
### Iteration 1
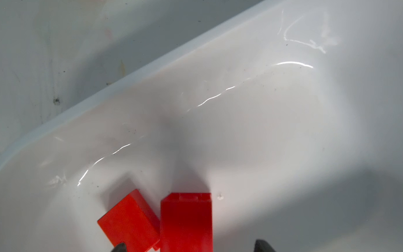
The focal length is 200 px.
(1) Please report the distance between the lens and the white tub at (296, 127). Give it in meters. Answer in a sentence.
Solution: The white tub at (296, 127) sits 0.153 metres from the camera.
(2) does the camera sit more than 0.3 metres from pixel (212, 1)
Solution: No.
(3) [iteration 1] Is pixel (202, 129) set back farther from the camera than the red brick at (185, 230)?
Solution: Yes.

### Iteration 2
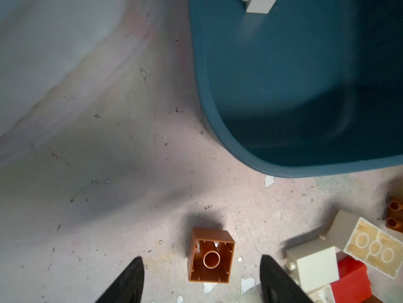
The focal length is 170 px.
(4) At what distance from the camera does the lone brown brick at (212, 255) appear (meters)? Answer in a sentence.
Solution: The camera is separated from the lone brown brick at (212, 255) by 0.129 metres.
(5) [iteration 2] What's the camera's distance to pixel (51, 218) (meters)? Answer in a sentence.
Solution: Looking through the camera, pixel (51, 218) is about 0.128 metres away.

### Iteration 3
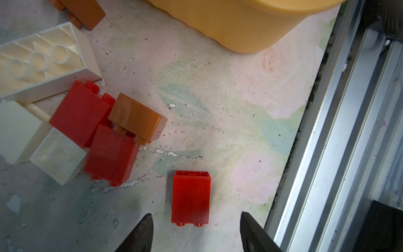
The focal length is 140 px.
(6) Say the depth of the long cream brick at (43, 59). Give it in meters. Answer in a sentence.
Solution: From the lens, the long cream brick at (43, 59) is about 0.105 metres away.
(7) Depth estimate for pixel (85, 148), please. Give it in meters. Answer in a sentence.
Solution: From the viewpoint of this photo, pixel (85, 148) is 0.115 metres away.
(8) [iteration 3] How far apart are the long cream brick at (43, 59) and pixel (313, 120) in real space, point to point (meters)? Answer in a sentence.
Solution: In the real scene, the long cream brick at (43, 59) and pixel (313, 120) are separated by 0.233 metres, point to point.
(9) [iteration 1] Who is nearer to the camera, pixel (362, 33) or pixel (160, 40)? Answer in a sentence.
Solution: Comparing pixel (362, 33) and pixel (160, 40), the smaller distance from the camera belongs to pixel (362, 33).
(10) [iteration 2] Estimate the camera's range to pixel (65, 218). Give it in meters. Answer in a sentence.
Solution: By my estimate, pixel (65, 218) is 0.130 metres from the camera.
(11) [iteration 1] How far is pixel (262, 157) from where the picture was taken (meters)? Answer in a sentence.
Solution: From the lens, pixel (262, 157) is about 0.152 metres away.
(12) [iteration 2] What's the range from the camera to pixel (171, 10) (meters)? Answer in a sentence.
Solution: Measured from the camera, pixel (171, 10) is 0.140 metres away.
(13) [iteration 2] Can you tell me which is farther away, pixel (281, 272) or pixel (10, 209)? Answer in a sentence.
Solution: Of pixel (281, 272) and pixel (10, 209), the camera is farther from pixel (10, 209).
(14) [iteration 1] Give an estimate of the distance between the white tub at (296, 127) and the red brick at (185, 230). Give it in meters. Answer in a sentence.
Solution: The white tub at (296, 127) and the red brick at (185, 230) sit about 0.107 metres from each other.
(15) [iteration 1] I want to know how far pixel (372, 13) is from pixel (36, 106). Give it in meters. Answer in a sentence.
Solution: Taking depth into account, pixel (372, 13) and pixel (36, 106) are 0.236 metres apart.
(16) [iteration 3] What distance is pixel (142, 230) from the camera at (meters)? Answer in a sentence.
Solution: From the lens, pixel (142, 230) is about 0.077 metres away.
